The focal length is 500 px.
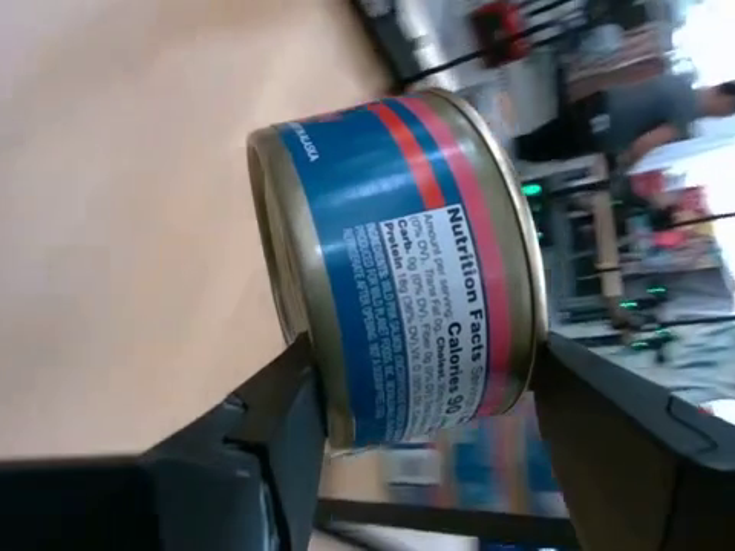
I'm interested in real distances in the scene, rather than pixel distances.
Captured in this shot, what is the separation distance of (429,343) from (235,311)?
0.210 metres

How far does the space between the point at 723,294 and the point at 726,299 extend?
0.126 feet

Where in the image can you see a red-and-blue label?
(403, 262)

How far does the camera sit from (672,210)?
3724mm

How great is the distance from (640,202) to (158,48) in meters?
4.173

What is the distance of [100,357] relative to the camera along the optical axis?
0.212m

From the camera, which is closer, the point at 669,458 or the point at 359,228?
the point at 669,458

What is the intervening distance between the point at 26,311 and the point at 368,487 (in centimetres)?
19.3

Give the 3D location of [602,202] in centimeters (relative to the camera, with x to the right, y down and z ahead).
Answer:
(167.1, -51.7, 349.8)

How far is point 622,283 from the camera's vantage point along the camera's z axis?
353.1 centimetres

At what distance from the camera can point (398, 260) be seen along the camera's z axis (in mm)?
88

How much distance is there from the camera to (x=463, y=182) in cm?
9.2

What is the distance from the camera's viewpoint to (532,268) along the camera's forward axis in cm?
9.3

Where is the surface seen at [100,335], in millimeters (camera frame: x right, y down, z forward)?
(-113, 26, 213)

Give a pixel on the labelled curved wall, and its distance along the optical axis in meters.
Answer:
(395,306), 0.088 meters

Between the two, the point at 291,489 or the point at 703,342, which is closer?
the point at 291,489

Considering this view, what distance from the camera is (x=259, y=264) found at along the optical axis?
1.001 ft

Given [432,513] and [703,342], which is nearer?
[432,513]

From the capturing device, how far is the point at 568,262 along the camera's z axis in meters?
3.484
